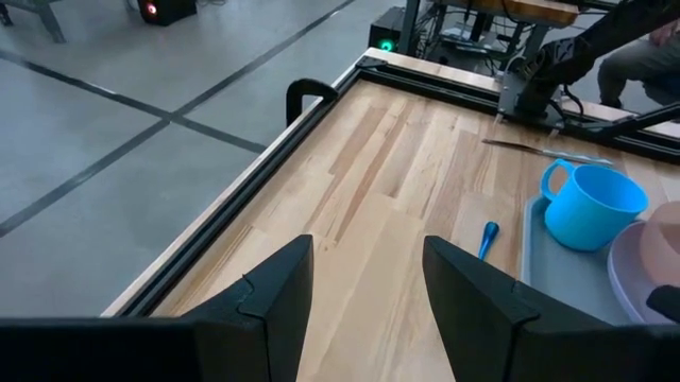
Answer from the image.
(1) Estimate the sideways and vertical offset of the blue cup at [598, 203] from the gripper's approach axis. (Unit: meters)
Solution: Move 0.293 m right and 0.093 m down.
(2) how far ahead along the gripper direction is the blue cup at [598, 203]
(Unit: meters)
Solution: Something like 0.281 m.
